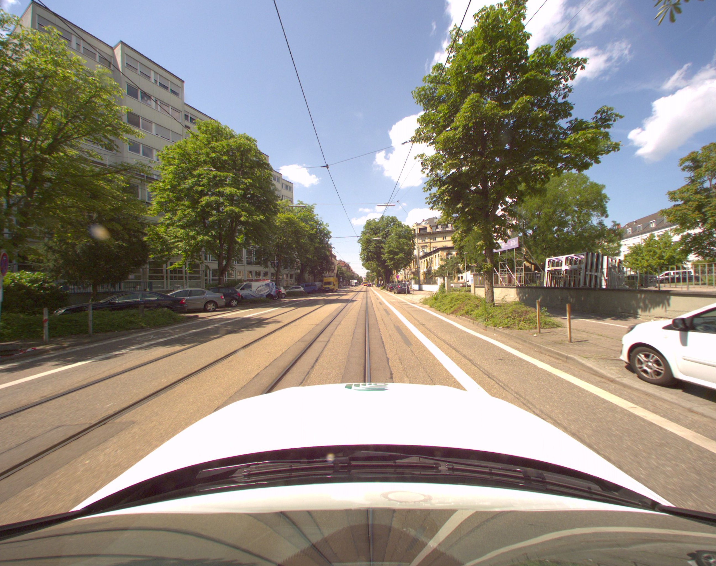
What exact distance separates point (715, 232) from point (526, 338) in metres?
40.5

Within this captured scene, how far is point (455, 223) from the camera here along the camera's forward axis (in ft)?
39.9

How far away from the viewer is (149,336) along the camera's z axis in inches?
341

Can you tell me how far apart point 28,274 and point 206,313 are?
8393 mm

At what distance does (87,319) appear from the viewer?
9.60 meters

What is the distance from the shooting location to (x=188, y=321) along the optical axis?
1261 cm

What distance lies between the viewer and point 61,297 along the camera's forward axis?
14.3 m

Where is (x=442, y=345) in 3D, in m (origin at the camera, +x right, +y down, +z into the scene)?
(1.93, 1.53, 6.48)

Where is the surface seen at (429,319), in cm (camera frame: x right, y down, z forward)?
(275, 153, 1105)

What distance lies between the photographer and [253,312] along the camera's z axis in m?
15.2

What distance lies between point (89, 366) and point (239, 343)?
2790mm

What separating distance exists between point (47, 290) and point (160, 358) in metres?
14.0

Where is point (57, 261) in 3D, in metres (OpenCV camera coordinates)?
(-16.07, -1.01, 14.11)

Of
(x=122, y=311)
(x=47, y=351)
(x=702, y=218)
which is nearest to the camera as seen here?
(x=47, y=351)

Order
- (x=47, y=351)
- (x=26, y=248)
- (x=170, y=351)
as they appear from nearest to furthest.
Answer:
(x=170, y=351) → (x=47, y=351) → (x=26, y=248)

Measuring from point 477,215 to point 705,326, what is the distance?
7.61 m

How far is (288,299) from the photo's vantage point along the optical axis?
30.1 metres

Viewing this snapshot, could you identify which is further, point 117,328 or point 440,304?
point 440,304

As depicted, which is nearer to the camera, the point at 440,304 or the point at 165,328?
the point at 165,328

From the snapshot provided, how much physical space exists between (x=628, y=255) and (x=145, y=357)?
244ft

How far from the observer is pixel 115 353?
6.37 meters

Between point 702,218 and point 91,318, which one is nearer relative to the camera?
point 91,318

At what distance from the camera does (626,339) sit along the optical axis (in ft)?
14.4
